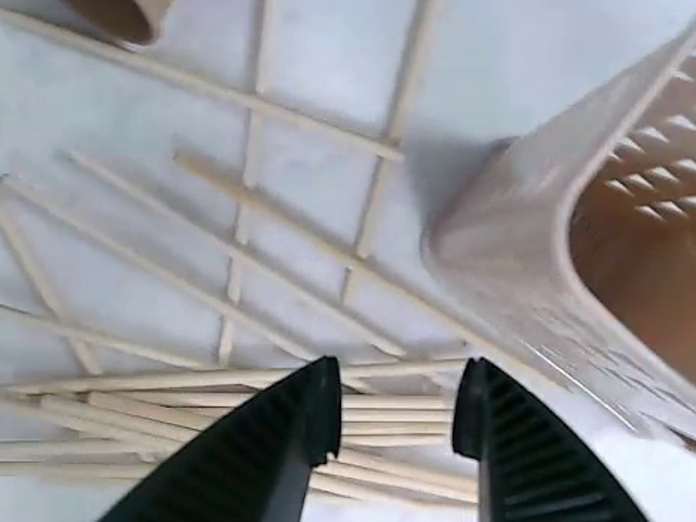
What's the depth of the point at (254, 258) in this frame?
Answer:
279mm
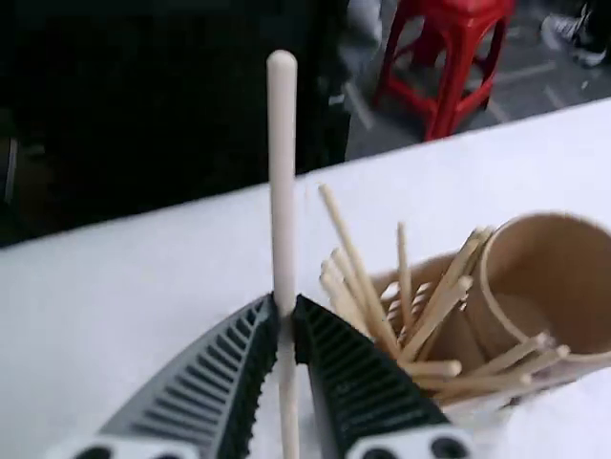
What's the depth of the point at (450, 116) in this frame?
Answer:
1344mm
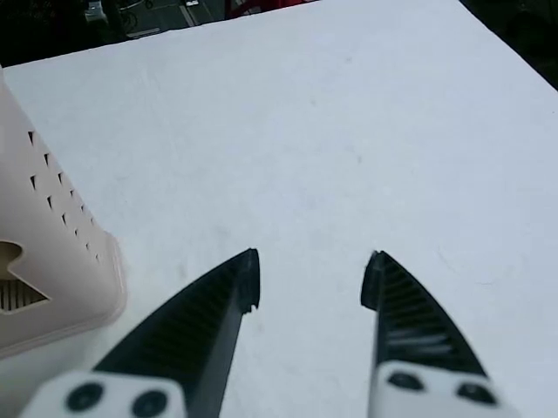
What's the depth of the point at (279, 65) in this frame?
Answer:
399mm
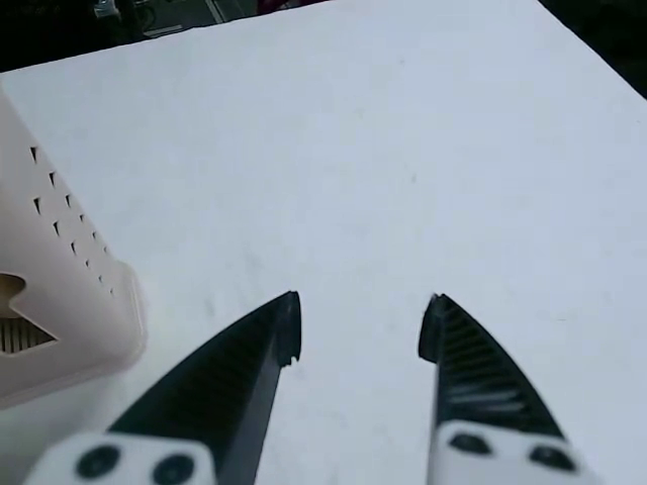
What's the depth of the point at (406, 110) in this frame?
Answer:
379mm
